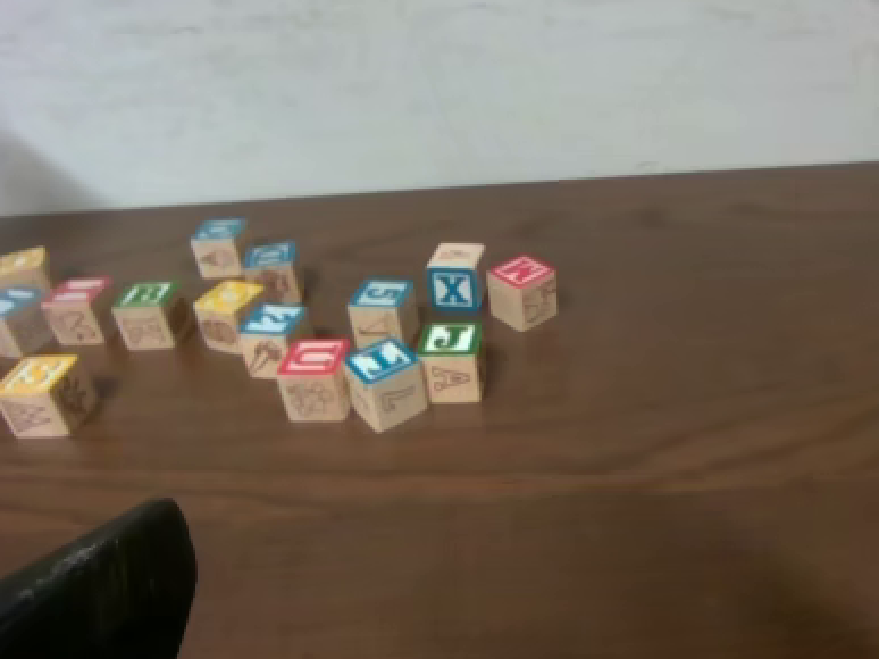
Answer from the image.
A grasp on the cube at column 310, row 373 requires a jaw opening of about 34 millimetres.
